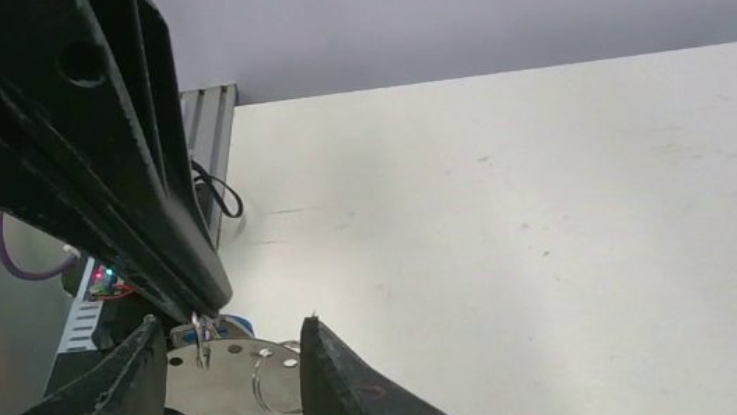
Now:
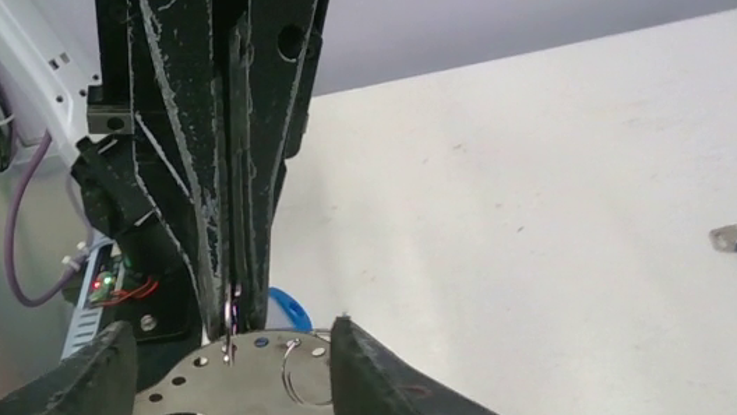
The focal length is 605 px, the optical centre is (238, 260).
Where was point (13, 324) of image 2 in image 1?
[8, 311]
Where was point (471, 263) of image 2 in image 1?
[492, 285]
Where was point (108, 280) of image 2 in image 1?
[109, 272]
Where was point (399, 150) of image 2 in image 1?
[422, 157]
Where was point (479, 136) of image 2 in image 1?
[506, 149]
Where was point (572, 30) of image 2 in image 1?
[607, 44]
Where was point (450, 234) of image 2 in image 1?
[472, 251]
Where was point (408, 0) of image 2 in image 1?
[440, 0]
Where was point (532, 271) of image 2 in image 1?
[557, 299]
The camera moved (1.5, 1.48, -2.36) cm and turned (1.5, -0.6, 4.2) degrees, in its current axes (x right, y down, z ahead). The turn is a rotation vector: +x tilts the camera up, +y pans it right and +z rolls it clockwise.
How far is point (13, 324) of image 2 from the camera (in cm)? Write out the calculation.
In image 1: (8, 311)
Lens distortion: small
Corrected for the turn = (8, 311) rotated by (-1.5, 0.6, -4.2) degrees = (19, 343)
Disparity in y = 343 - 324 = 19 px
Pixels from centre = 343 - 260 = 83 px
Depth = (focal length * move down - pixels from centre * move ahead) / disparity = (605 * 1.48 - 83 * (-2.36)) / 19 = (895.4 - (-195.88)) / 19 = 1091.28 / 19 = 57.4 cm
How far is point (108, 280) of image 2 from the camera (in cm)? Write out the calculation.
In image 1: (109, 272)
Lens distortion: small
Corrected for the turn = (109, 272) rotated by (-1.5, 0.6, -4.2) degrees = (117, 297)
Disparity in y = 297 - 280 = 17 px
Pixels from centre = 297 - 260 = 37 px
Depth = (focal length * move down - pixels from centre * move ahead) / disparity = (605 * 1.48 - 37 * (-2.36)) / 17 = (895.4 - (-87.32)) / 17 = 982.72 / 17 = 57.8 cm
